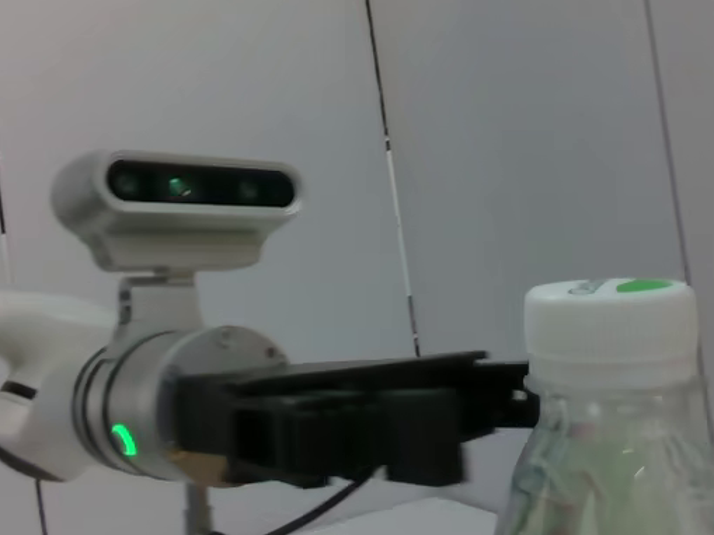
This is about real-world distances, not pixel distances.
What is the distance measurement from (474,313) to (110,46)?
0.441 m

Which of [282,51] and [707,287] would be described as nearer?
[707,287]

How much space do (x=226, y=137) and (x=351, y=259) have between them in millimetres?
186

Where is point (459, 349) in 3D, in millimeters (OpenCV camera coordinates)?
(107, 86, 882)

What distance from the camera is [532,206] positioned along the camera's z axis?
2.455 feet

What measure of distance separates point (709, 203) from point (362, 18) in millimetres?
506

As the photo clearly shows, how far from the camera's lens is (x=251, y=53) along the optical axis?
0.901 metres

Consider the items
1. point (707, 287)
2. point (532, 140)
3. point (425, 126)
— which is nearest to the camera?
point (707, 287)

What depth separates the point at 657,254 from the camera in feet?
2.054

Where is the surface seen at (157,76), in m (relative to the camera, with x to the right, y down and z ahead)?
(-0.197, -0.190, 0.859)

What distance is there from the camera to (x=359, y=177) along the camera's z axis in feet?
3.101

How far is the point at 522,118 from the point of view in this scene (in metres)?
0.746

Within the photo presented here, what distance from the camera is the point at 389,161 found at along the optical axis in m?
0.961

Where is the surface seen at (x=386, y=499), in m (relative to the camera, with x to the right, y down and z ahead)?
(0.033, 0.256, 0.937)

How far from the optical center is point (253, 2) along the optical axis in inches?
35.63

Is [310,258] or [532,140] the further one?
[310,258]

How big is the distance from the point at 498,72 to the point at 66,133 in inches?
16.07

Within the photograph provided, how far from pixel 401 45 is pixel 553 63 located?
0.821 ft

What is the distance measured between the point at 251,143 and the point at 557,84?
340 millimetres

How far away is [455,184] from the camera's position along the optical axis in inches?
33.60

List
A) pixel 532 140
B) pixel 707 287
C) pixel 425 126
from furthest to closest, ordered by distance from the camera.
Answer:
pixel 425 126 → pixel 532 140 → pixel 707 287

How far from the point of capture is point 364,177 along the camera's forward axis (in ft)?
3.109

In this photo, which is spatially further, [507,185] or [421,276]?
[421,276]
